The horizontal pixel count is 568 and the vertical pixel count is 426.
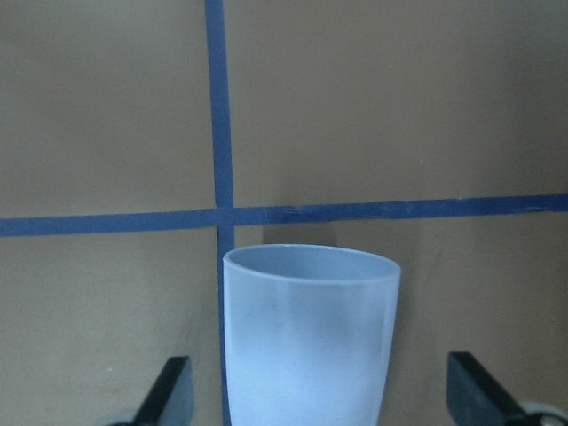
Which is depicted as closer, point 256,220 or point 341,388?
point 341,388

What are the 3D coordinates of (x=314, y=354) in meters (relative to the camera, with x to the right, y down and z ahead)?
(0.011, 0.052, 0.152)

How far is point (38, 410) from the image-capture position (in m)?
0.224

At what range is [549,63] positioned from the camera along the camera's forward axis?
223 millimetres

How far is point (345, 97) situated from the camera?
0.731 feet

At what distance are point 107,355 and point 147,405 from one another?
0.128 meters

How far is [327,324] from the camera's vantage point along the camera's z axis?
0.495 ft

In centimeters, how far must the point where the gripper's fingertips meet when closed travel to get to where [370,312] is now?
2.9

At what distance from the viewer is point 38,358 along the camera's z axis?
8.81 inches

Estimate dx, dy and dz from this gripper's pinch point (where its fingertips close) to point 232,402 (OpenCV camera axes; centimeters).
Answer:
(-3.5, 2.4, 1.8)

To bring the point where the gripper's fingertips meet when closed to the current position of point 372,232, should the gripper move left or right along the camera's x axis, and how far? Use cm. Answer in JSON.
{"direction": "right", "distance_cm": 3.5}

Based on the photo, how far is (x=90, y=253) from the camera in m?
0.223

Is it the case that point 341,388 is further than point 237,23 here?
No

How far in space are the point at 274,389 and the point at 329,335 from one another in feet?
0.101

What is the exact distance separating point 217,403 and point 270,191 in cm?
11.9

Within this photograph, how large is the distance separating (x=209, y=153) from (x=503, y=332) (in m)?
0.188

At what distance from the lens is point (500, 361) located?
8.86 inches

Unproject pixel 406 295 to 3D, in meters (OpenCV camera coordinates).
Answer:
(0.066, 0.044, 0.224)

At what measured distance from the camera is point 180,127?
0.222 metres

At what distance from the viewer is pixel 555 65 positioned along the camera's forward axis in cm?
22.3

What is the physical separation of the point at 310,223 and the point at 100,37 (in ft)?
0.495

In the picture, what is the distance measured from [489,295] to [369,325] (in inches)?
4.09

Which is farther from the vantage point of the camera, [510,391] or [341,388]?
[510,391]

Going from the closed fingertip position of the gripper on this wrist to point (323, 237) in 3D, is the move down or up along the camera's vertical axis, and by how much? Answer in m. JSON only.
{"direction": "up", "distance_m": 0.045}

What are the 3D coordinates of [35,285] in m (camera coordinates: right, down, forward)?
(-0.136, 0.039, 0.223)
